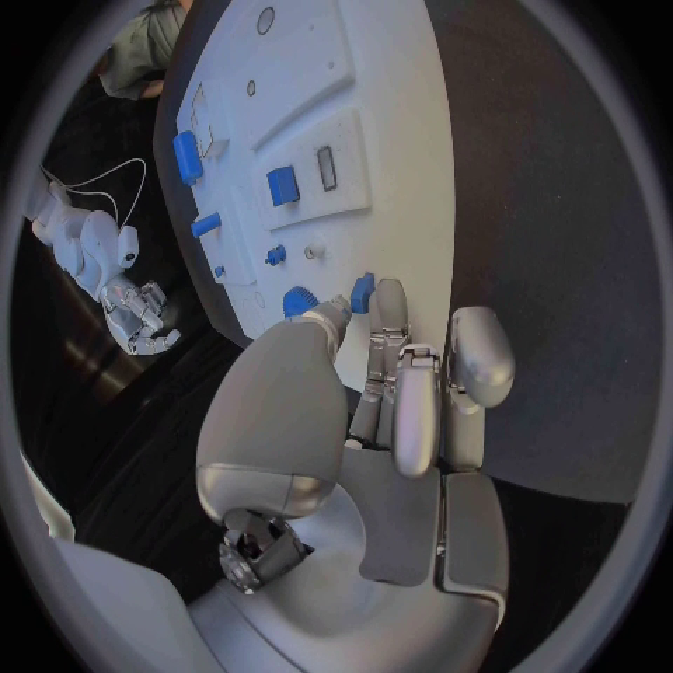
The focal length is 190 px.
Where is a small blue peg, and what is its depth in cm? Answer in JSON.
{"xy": [362, 293], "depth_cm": 12.9}
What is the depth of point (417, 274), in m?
0.121
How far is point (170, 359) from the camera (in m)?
1.015
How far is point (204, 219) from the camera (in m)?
0.190
